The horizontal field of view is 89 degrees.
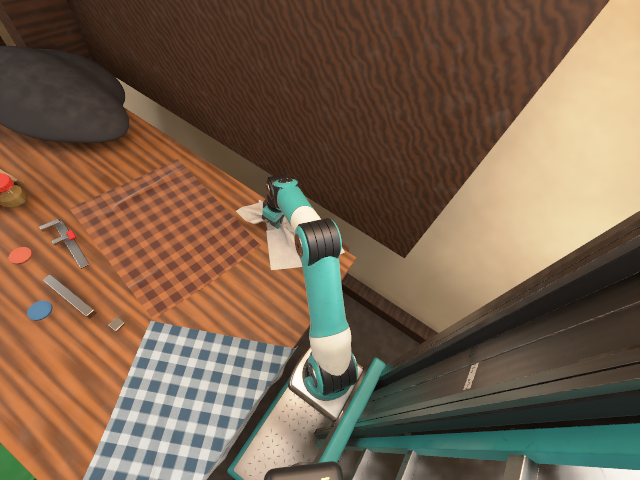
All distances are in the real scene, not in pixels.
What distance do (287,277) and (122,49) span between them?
3.972 feet

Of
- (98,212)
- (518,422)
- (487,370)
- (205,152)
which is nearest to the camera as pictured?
(518,422)

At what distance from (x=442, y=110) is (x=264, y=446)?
4.620 ft

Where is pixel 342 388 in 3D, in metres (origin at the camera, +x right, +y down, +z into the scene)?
(0.057, 0.375, 0.816)

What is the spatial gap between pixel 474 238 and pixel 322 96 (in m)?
0.76

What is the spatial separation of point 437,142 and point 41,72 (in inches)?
55.09

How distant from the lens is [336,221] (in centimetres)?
163.4

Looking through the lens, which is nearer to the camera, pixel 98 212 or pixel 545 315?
pixel 545 315

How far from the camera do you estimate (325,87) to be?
0.94 m

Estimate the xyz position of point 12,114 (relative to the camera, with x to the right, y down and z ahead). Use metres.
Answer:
(-1.068, -0.436, 1.124)

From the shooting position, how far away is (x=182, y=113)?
1.44m

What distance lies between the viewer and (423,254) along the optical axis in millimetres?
1441

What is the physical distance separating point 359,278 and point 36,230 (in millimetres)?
1440

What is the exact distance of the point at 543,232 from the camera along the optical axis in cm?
105.2

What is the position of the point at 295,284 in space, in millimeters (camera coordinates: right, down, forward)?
(-81, 146, 1064)

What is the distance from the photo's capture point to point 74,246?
1004 mm

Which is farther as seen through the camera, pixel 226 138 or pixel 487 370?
pixel 226 138

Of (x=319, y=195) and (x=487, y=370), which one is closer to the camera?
(x=487, y=370)

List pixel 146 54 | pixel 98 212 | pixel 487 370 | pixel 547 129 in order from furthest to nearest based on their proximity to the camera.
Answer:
pixel 146 54 → pixel 98 212 → pixel 547 129 → pixel 487 370

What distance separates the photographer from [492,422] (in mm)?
352

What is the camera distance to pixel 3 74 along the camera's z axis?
1.14 meters

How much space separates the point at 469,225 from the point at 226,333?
0.92 metres

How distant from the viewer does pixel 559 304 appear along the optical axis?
1.221 feet
